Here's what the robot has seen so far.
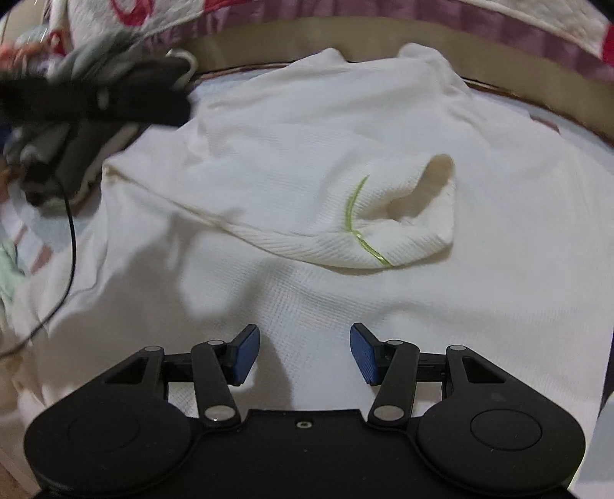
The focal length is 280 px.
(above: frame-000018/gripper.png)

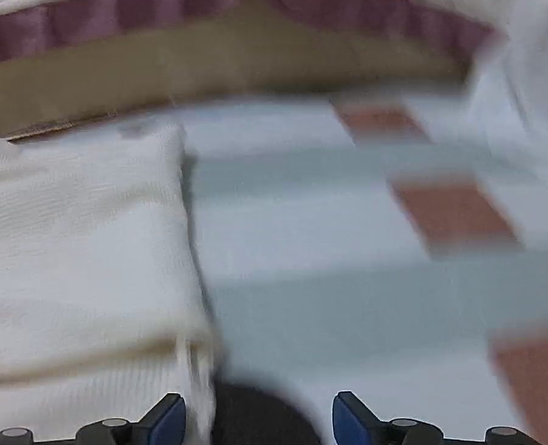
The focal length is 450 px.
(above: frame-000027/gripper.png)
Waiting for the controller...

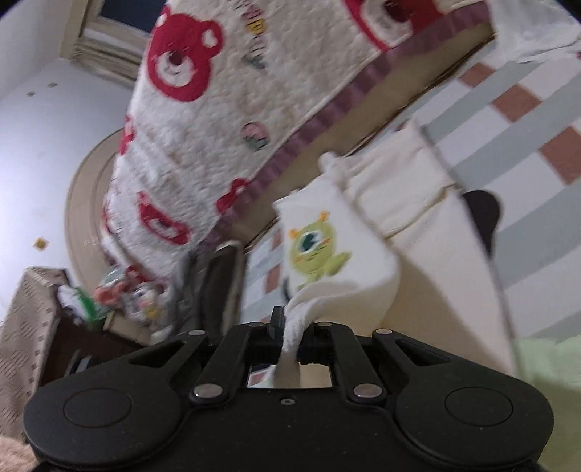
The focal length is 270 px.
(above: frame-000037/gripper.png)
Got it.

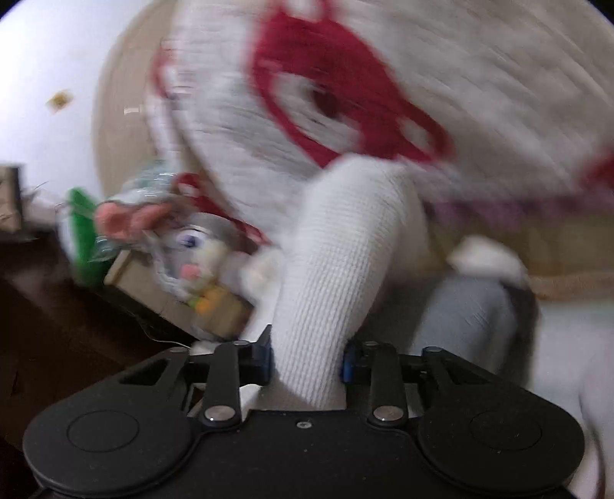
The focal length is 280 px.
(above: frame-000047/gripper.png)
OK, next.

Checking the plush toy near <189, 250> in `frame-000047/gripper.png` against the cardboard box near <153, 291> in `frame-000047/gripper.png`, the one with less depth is the plush toy.
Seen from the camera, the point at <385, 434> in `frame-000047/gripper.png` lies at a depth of 53 millimeters.
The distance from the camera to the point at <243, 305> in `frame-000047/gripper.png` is 506 millimeters.
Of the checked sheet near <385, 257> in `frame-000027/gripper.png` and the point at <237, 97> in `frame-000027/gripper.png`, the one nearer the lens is the checked sheet near <385, 257> in `frame-000027/gripper.png`.
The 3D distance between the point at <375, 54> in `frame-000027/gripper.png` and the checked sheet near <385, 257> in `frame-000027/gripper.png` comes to 260 millimeters.
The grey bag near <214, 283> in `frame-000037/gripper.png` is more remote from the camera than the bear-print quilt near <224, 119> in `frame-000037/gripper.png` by 156 millimeters.
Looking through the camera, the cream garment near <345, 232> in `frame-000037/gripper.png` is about 408 millimeters away.
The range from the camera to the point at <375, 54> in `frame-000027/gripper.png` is 419 millimeters.
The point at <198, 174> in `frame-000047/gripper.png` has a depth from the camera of 564 millimeters.
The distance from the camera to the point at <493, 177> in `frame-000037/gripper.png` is 251 millimeters.
